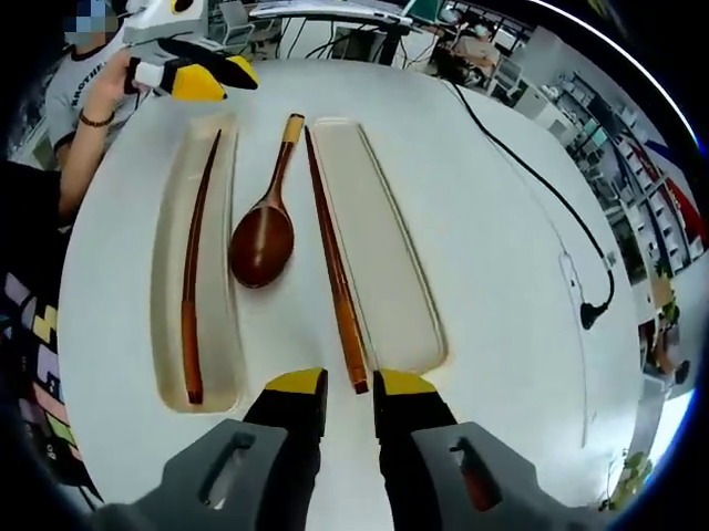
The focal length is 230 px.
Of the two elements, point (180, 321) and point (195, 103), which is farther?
point (195, 103)

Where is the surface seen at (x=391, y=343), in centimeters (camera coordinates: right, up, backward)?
(2.5, -4.8, -13.7)

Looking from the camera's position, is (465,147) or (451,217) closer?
(451,217)

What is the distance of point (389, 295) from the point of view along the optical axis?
0.490 feet

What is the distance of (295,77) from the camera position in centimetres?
25.2

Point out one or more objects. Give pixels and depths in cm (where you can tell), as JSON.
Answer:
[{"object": "worktop", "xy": [487, 221], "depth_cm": 20.1}, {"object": "spoon", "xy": [265, 227], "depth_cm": 13.5}, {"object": "black cable", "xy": [546, 185]}]

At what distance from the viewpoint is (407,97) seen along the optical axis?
27.8cm

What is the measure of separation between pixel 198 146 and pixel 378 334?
0.23 metres

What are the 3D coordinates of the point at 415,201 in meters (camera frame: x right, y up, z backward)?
(0.054, 0.054, -0.188)

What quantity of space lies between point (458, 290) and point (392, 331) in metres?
0.06

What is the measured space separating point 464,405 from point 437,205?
0.538 ft

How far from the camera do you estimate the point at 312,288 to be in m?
0.14

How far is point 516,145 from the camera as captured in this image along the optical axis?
0.32 m

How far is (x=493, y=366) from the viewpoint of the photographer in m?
0.14

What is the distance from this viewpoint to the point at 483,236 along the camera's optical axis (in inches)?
7.53

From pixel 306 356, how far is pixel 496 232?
0.664 feet

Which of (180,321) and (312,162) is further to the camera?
(312,162)

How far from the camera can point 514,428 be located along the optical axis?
0.12m
